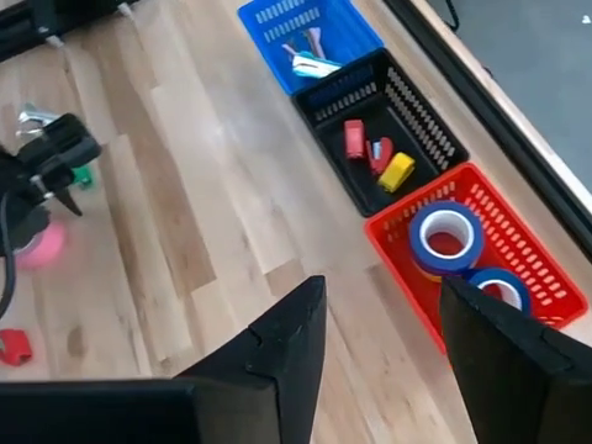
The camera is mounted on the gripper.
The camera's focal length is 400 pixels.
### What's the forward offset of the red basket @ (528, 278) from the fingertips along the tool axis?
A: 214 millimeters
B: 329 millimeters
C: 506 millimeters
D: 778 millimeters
A

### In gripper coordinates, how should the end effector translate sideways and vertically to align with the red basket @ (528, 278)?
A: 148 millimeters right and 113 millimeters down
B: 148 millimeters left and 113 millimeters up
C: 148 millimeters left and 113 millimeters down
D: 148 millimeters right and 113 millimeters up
A

